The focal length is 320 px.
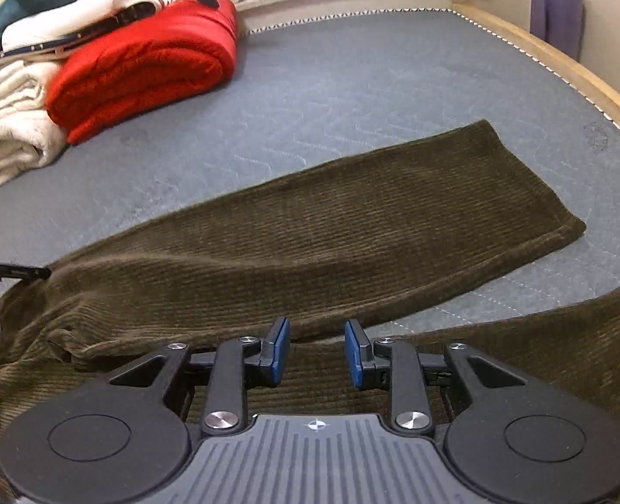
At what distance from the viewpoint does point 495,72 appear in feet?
2.054

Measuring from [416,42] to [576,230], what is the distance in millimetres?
763

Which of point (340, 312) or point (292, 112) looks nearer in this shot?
point (340, 312)

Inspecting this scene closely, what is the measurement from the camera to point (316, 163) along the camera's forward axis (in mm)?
504

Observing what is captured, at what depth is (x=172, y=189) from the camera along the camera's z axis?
0.544 meters

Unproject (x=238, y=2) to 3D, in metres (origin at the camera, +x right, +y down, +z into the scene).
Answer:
(-0.311, -1.041, 1.032)

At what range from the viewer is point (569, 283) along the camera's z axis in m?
0.285

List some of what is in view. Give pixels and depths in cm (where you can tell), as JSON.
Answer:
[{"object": "grey mattress", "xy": [364, 80], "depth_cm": 66.1}, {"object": "purple bag", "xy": [557, 16]}, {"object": "folded red blanket", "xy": [147, 72], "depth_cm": 71.5}]

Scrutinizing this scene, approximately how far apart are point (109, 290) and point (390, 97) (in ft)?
2.011

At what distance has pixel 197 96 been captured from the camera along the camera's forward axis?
30.83 inches

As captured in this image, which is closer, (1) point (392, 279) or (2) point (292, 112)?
(1) point (392, 279)

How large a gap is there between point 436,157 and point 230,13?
0.918 metres

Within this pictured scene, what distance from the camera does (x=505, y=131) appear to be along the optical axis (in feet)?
1.564

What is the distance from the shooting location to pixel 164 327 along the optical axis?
0.343 meters

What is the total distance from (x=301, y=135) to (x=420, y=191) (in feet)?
0.826

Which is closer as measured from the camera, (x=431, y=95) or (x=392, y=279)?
(x=392, y=279)

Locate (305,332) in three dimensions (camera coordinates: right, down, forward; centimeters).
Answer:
(-0.4, 8.0, 31.6)

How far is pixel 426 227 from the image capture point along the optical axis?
0.381 meters
